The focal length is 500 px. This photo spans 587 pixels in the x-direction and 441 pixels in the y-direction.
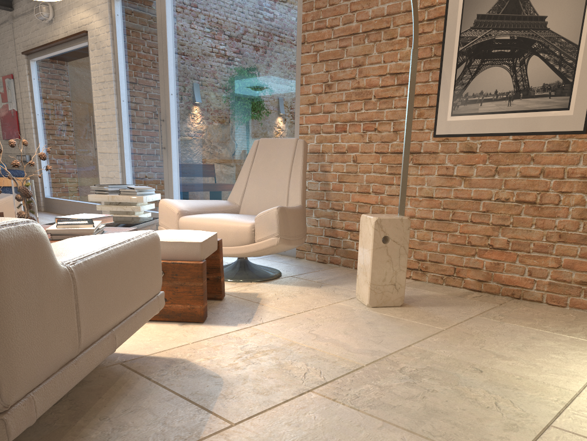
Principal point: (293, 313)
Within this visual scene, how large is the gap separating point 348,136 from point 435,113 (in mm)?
738

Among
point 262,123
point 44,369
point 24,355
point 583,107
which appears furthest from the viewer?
point 262,123

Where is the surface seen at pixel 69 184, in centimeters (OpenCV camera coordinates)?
(-333, -192, 741)

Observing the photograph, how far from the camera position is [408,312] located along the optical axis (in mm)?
2834

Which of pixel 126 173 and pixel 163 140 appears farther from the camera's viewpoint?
pixel 126 173

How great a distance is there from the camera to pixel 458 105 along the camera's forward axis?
10.5 ft

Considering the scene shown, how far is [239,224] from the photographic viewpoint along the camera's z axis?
323 cm

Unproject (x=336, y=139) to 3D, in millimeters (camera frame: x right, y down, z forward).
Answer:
(333, -1354, 3895)

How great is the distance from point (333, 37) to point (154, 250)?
8.93ft

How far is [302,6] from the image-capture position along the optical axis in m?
3.87

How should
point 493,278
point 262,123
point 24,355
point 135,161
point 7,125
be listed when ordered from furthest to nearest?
1. point 7,125
2. point 135,161
3. point 262,123
4. point 493,278
5. point 24,355

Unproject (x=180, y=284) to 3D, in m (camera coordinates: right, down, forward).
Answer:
(-0.56, -0.15, 2.48)

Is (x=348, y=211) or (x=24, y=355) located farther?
(x=348, y=211)

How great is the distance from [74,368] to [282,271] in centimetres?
265

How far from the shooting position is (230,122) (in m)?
4.81

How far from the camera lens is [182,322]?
100 inches

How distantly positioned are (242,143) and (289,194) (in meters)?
1.31

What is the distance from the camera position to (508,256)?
3167mm

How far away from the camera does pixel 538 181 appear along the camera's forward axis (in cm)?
297

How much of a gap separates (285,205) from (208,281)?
1132 mm

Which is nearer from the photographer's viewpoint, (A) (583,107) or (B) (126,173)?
(A) (583,107)

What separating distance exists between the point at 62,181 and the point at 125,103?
7.29 ft

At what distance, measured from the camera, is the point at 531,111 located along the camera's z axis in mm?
2907
